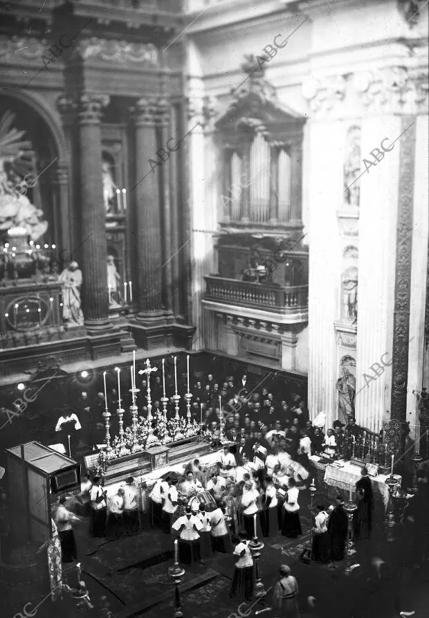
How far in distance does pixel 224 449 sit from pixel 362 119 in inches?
278

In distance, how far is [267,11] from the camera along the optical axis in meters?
15.9

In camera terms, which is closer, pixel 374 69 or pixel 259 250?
pixel 374 69

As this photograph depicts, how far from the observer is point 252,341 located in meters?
18.3

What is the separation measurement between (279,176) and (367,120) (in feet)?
9.15

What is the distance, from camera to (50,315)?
17.8 meters

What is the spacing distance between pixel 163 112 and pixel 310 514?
957 centimetres

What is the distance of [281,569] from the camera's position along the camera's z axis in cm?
1144

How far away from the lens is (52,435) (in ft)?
54.8

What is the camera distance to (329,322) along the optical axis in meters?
16.8

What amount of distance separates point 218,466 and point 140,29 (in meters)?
9.46

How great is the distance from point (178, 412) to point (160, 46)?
818 cm

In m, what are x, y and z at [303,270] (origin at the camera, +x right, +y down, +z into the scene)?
(1.92, -0.84, 17.33)

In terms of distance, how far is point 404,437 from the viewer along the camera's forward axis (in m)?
15.8

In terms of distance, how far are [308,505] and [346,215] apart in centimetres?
576

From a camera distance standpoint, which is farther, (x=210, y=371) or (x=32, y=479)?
(x=210, y=371)

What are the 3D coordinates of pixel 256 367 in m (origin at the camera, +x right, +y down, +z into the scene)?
(0.95, 1.31, 18.11)

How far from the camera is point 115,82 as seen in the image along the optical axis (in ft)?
58.1

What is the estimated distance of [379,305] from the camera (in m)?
15.7

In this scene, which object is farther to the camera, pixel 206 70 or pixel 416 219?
pixel 206 70

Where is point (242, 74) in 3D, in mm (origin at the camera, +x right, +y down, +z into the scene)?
(597, -4994, 17047)
